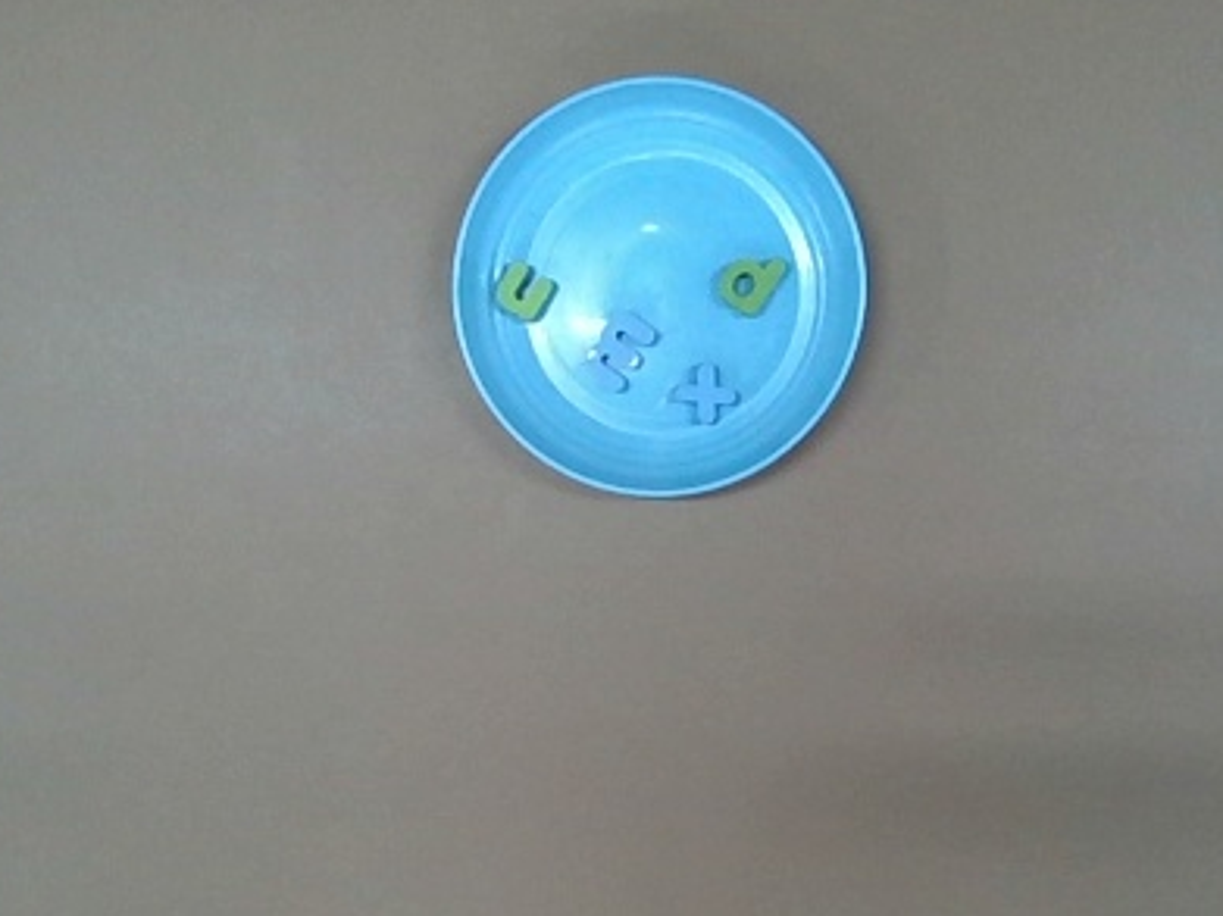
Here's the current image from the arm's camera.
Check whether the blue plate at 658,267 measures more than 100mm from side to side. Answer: yes
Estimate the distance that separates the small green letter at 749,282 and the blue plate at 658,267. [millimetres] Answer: 46mm
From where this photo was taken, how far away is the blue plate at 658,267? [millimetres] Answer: 600mm
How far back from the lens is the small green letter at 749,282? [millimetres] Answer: 597mm
